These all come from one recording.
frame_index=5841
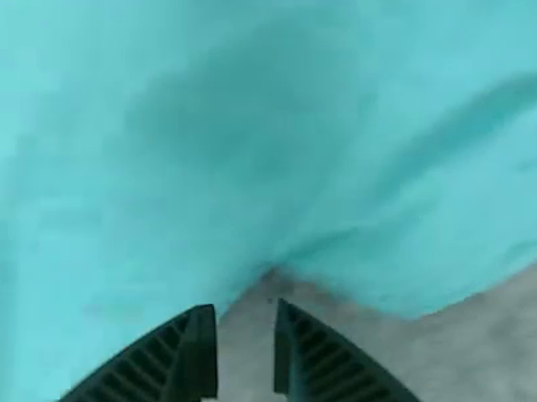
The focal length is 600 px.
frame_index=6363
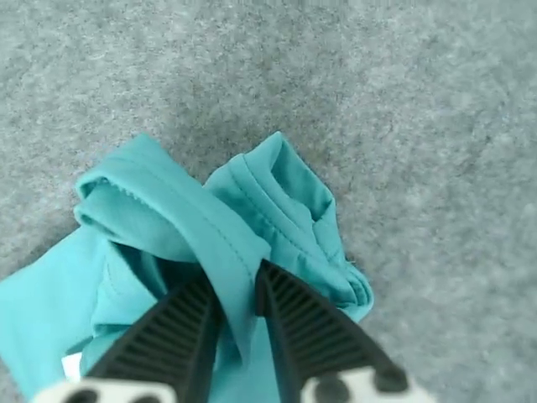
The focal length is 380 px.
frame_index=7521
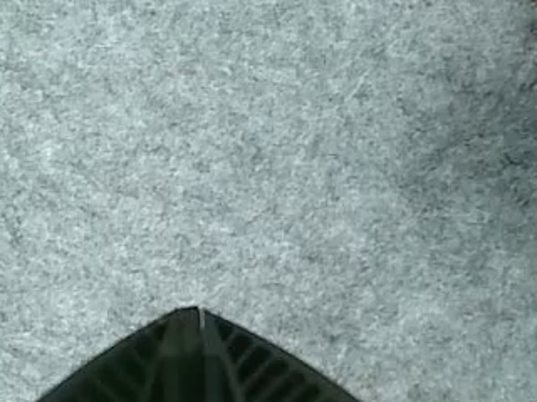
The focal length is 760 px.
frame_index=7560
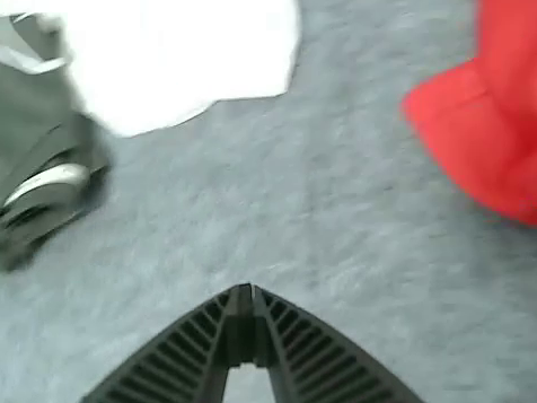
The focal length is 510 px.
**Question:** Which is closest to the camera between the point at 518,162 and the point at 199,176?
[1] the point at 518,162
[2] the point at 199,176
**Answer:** [1] the point at 518,162

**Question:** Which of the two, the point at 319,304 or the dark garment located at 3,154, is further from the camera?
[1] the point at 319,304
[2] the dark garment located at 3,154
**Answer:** [2] the dark garment located at 3,154

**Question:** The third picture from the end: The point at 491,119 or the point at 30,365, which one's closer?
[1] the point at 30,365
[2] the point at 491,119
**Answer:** [1] the point at 30,365

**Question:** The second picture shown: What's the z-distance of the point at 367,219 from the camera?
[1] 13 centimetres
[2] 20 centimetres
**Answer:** [2] 20 centimetres

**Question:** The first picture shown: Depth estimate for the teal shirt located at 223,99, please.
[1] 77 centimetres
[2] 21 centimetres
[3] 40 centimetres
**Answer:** [2] 21 centimetres

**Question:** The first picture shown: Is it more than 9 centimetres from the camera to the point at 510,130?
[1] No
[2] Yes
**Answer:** [2] Yes

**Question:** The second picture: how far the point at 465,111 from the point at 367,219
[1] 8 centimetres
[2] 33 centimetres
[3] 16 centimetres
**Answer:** [1] 8 centimetres

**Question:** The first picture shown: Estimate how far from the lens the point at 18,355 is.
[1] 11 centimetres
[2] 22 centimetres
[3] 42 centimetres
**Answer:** [2] 22 centimetres

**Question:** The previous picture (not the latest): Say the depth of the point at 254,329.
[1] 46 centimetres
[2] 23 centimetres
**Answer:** [2] 23 centimetres

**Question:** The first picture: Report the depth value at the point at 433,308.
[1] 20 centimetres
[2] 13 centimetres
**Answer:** [1] 20 centimetres

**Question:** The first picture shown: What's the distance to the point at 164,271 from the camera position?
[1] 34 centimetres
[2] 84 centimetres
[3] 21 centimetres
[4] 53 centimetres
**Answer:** [3] 21 centimetres

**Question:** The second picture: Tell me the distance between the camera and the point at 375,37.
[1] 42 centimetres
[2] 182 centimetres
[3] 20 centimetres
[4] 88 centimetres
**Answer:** [3] 20 centimetres

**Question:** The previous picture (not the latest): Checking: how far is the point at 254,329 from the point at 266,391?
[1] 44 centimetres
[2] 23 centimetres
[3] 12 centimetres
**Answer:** [3] 12 centimetres

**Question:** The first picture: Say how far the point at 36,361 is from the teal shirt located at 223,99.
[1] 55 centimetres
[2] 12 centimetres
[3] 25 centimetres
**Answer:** [2] 12 centimetres

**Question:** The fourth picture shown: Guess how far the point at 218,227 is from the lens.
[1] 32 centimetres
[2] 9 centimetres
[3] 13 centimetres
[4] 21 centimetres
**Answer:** [1] 32 centimetres

